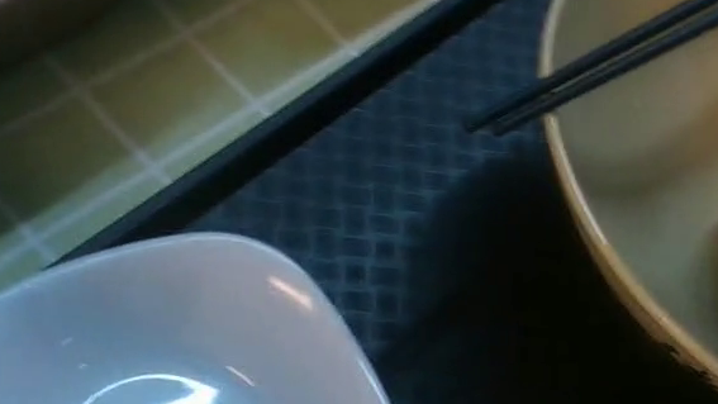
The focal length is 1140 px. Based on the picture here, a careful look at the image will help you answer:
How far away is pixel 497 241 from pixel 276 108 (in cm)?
9.3

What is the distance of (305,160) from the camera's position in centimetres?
40.1

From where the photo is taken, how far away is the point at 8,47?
0.37m

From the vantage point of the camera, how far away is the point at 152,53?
41.8 cm

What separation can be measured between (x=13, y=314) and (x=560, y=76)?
175mm

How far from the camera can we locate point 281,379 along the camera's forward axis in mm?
344

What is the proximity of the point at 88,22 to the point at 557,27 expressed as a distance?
0.17 metres

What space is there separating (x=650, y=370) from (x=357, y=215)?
4.47 inches

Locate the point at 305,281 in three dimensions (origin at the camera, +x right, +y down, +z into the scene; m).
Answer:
(-0.016, 0.024, 0.344)

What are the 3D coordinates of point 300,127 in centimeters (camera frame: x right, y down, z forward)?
(-2.0, -2.6, 40.5)

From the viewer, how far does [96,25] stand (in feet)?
1.37

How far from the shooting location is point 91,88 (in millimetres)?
403

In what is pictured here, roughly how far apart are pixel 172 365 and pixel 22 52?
12.1 centimetres

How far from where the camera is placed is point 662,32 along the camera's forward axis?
370 millimetres

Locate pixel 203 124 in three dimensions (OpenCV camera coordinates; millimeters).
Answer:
(-55, -27, 405)

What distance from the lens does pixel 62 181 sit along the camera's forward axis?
1.248 ft

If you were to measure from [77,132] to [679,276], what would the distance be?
21.6cm

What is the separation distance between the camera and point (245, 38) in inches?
16.97
